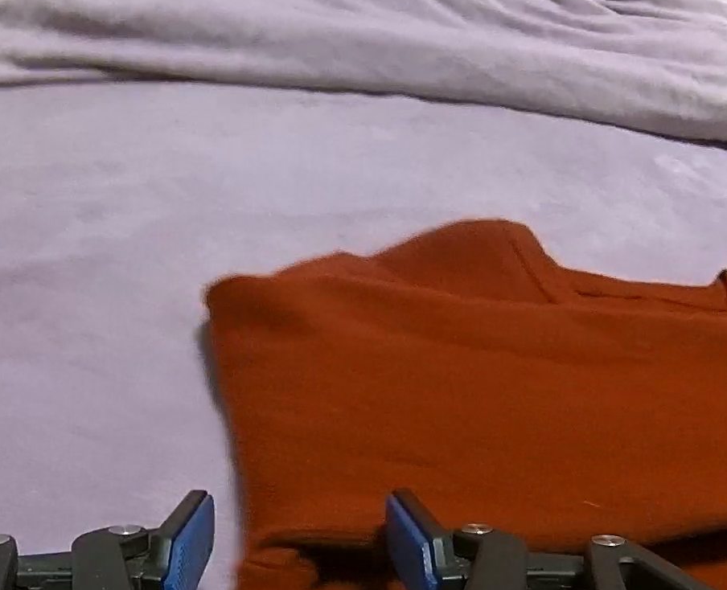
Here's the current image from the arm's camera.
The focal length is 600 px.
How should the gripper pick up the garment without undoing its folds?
Grip all the folded layers together and lift slowly, supporting them from underneath if possible.

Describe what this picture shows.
A folded rust-orange garment lies on a pale lilac fabric surface, with the gripper's two blue-padded fingers at the bottom edge.

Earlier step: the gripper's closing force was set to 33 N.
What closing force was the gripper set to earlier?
It was set to 33 N.

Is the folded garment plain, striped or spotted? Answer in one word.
Plain

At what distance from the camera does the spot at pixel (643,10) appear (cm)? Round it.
77 cm

